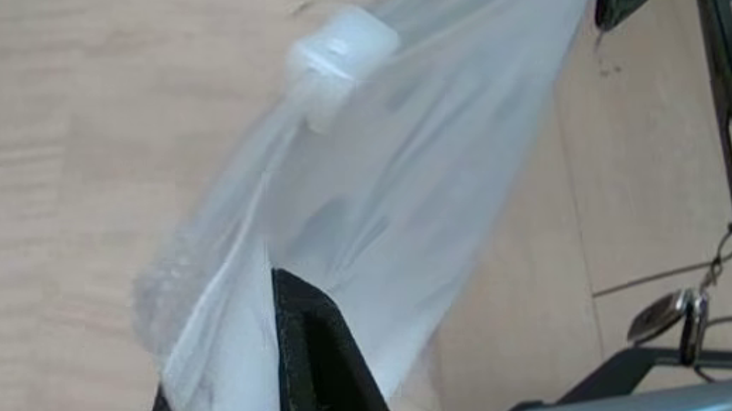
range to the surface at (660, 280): 1255 millimeters
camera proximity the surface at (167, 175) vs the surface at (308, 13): The surface at (167, 175)
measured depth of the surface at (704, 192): 1350 millimeters
